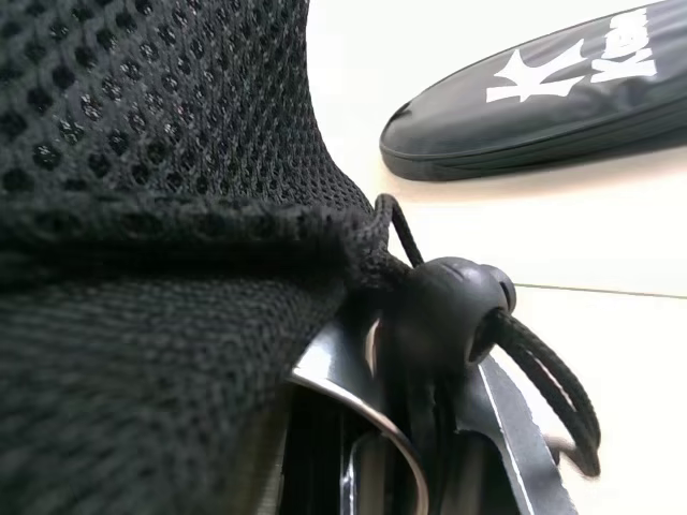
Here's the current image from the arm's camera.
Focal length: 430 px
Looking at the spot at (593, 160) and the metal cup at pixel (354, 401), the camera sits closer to the metal cup at pixel (354, 401).
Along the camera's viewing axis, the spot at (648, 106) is 20.8cm out.
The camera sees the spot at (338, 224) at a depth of 6.2cm.
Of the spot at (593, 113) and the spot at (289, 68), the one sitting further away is the spot at (593, 113).
